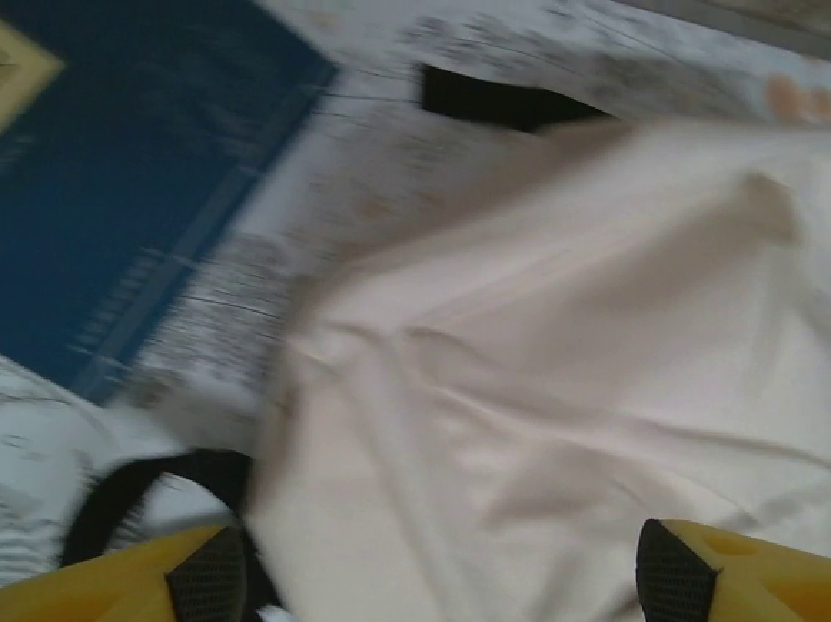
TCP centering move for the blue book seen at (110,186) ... Left: 5.1 inches; up: 1.3 inches
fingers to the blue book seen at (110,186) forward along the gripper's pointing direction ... 6.1 inches
